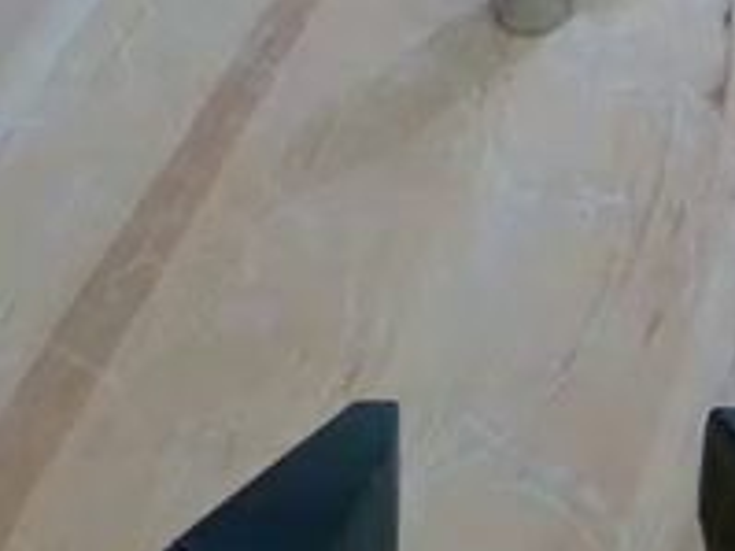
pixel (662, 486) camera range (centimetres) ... 18.0
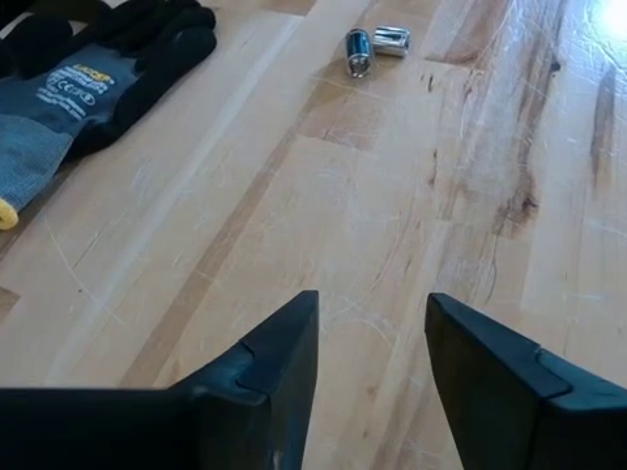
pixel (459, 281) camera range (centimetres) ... 18.6
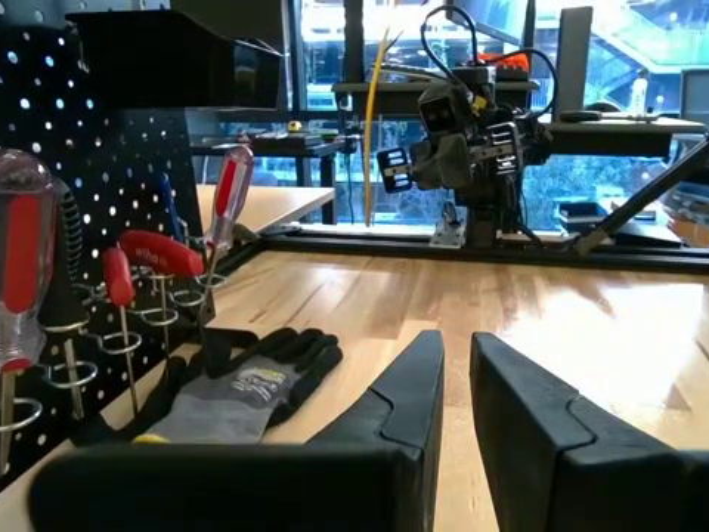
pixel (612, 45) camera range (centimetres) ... 307.6
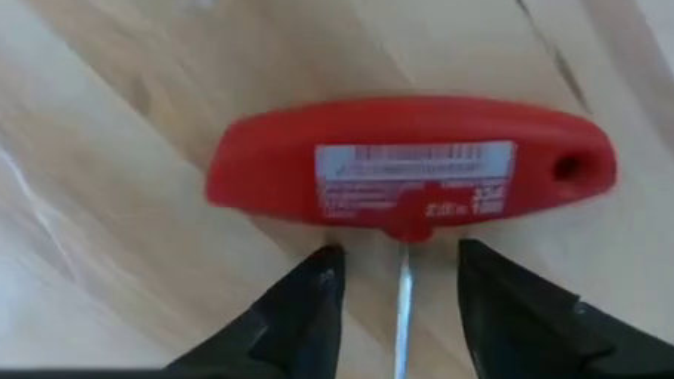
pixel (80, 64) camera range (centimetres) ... 8.8
